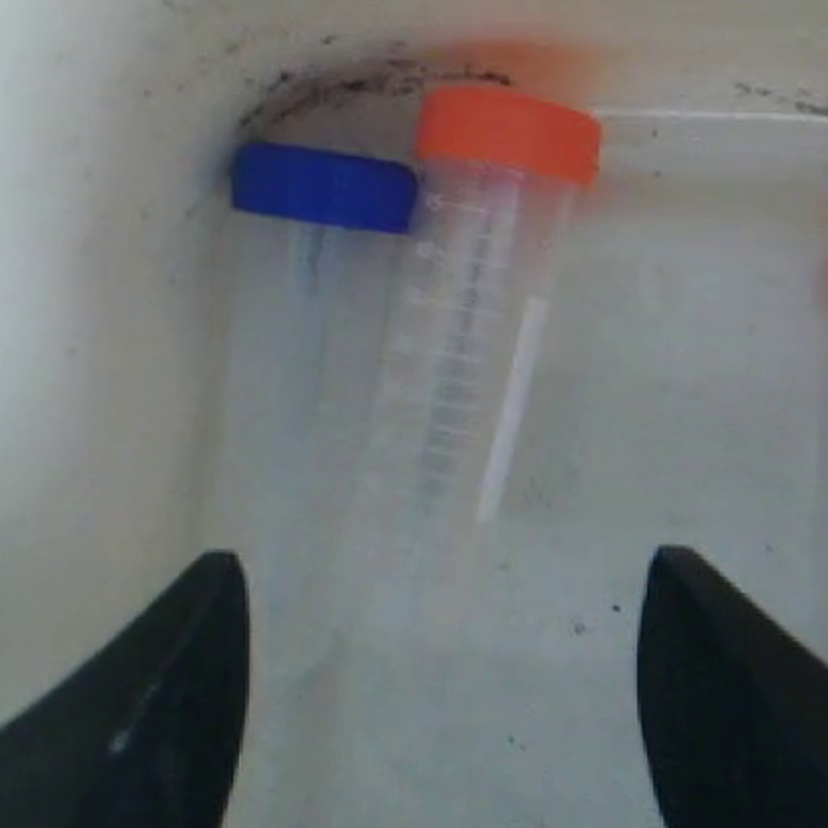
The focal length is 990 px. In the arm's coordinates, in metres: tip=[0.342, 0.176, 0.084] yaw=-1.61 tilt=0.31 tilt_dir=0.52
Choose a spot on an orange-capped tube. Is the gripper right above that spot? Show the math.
Orange-capped tube: at (473, 320)
Where the gripper would land: (508, 470)
Gap right in the image ~ -0.008 m
Gap up in the image ~ 0.032 m
Image right, in the arm's axes = (cos(yaw), sin(yaw)) = (cos(-1.61), sin(-1.61)) = (-0.039, -0.999)
Image up, in the arm's axes = (-sin(yaw), cos(yaw)) = (0.999, -0.039)
Move = gap right * image right + gap up * image up = -0.008 * (-0.039, -0.999) + 0.032 * (0.999, -0.039) = (0.032, 0.007) m
Goal = tip + move = (0.342, 0.176) + (0.032, 0.007) = (0.374, 0.183) m
Length of the move = sqrt(0.032**2 + 0.007**2) = 0.033 m
Lined up (within 0.02 m)? 0.033 >= 0.02, so no
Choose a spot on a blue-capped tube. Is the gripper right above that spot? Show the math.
Blue-capped tube: at (322, 185)
Where the gripper would land: (508, 470)
Gap right in the image ~ -0.034 m
Gap up in the image ~ 0.057 m
Image right, in the arm's axes = (cos(yaw), sin(yaw)) = (cos(-1.61), sin(-1.61)) = (-0.039, -0.999)
Image up, in the arm's axes = (-sin(yaw), cos(yaw)) = (0.999, -0.039)
Move = gap right * image right + gap up * image up = -0.034 * (-0.039, -0.999) + 0.057 * (0.999, -0.039) = (0.058, 0.032) m
Goal = tip + move = (0.342, 0.176) + (0.058, 0.032) = (0.400, 0.208) m
Length of the move = sqrt(0.058**2 + 0.032**2) = 0.066 m
Lined up (within 0.02 m)? 0.066 >= 0.02, so no
